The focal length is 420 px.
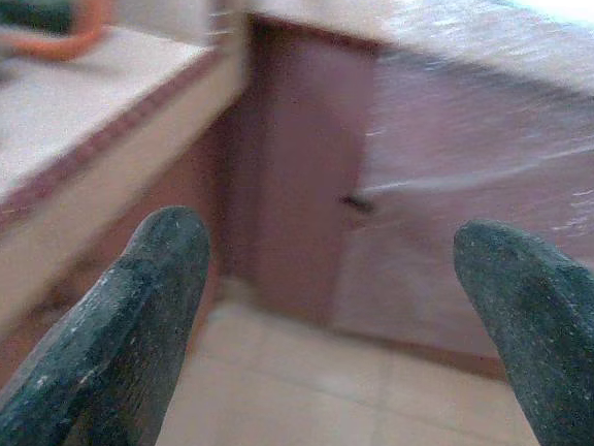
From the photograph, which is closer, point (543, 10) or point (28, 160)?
point (28, 160)

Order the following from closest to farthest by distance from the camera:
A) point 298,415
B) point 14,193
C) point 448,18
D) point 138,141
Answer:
1. point 14,193
2. point 138,141
3. point 448,18
4. point 298,415

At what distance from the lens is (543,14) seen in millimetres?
392

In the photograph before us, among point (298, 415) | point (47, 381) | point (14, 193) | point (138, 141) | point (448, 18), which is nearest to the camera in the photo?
point (47, 381)

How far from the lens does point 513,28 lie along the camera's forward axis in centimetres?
40.4

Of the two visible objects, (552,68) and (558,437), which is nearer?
(558,437)

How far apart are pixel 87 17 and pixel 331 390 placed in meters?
0.762

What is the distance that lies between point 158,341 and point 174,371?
0.051 feet

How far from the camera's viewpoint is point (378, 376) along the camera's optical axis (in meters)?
0.881

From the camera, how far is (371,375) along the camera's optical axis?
880mm

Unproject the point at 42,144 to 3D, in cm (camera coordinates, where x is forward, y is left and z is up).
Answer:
(29.8, 17.9, 5.6)

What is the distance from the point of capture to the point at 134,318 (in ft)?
0.208

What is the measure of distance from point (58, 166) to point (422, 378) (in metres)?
0.826

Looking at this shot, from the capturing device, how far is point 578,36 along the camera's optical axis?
39.5 centimetres

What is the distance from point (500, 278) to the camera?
0.277 feet

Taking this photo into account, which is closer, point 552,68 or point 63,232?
point 63,232

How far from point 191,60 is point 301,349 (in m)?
0.650

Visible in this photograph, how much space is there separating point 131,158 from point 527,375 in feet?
1.113

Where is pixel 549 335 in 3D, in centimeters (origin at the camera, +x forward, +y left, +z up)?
(6.9, -4.2, -1.9)

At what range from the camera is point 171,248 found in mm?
82

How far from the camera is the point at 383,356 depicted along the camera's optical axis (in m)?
0.909

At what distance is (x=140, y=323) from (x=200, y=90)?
0.425 meters

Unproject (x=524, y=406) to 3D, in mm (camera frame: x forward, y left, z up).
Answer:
(77, -43, -35)
